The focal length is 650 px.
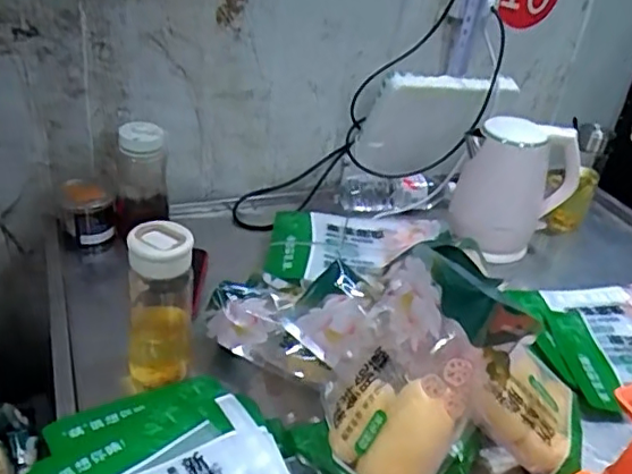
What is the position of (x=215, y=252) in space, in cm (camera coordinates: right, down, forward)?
(-17.6, 2.7, 113.8)

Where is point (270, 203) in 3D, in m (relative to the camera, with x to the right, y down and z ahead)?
(-0.087, -0.064, 1.248)

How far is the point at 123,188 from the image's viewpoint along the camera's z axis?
1.061m

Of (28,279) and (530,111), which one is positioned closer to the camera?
(28,279)

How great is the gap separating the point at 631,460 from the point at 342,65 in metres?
0.799

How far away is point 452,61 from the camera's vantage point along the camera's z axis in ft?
4.069

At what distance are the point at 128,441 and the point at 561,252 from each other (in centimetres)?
87.7

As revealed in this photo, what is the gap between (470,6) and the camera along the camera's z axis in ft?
3.784

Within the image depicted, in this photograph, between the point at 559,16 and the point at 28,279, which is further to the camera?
the point at 559,16

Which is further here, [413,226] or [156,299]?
[413,226]

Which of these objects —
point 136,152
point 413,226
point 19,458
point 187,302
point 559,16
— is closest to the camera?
point 19,458

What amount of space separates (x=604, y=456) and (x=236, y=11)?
2.761 feet

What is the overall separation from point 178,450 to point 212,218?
0.552 m

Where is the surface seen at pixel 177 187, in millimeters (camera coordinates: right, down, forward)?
(-247, -88, 1163)

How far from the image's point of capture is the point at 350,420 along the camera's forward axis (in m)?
0.674

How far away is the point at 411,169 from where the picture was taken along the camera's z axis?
1.308 m

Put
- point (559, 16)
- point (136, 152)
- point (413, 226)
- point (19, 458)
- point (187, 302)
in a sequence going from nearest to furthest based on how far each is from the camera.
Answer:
point (19, 458)
point (187, 302)
point (136, 152)
point (413, 226)
point (559, 16)

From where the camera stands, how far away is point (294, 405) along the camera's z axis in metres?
0.819

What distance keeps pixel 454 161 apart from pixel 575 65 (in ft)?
1.471

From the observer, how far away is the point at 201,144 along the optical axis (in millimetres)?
1181

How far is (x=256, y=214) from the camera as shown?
1.211 meters

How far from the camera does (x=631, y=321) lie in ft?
3.362

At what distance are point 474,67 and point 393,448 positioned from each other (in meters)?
0.832
